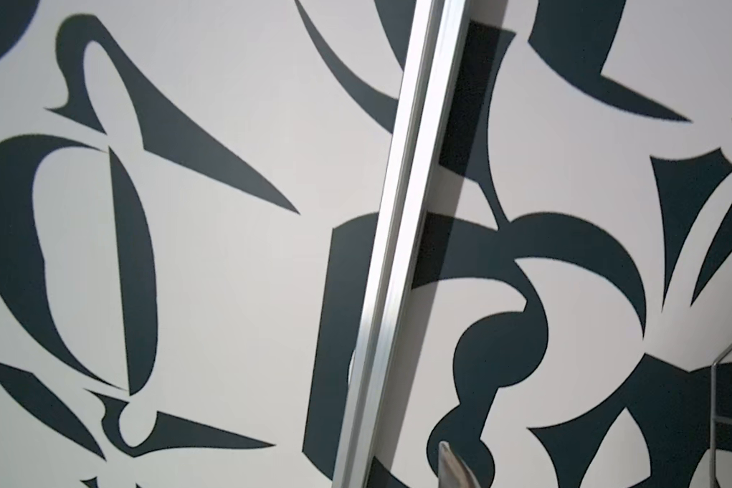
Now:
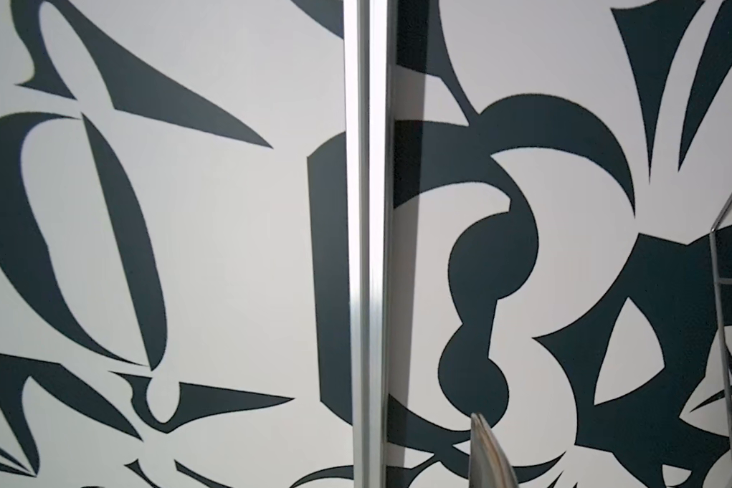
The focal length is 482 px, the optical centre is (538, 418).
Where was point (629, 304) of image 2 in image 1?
[626, 413]
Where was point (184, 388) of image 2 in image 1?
[161, 417]
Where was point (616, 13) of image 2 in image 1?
[654, 161]
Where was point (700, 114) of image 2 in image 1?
[717, 262]
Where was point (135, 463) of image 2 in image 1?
[92, 480]
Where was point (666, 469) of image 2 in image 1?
out of view
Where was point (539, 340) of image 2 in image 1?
[533, 431]
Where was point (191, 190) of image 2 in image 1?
[208, 237]
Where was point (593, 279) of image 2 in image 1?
[594, 385]
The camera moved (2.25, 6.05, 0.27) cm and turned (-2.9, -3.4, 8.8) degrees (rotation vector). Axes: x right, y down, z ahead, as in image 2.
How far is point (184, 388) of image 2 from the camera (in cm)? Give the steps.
In image 1: (161, 417)
Lens distortion: small
Corrected for the turn = (161, 417) rotated by (2.9, 3.4, -8.8) degrees = (208, 446)
Shift in y = 446 - 388 = 58 px
Pixels from centre = 446 - 418 = 28 px
Depth = (focal length · move down - pixels from centre · move ahead) / shift = (482 · 6.05 - 28 · 0.27) / 58 = (2916.1 - 7.56) / 58 = 2908.54 / 58 = 50.1 cm
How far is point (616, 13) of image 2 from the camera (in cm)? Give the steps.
In image 1: (654, 161)
Lens distortion: small, but non-square pixels can throw off triangulation
Estimated depth ≈ 34.9 cm
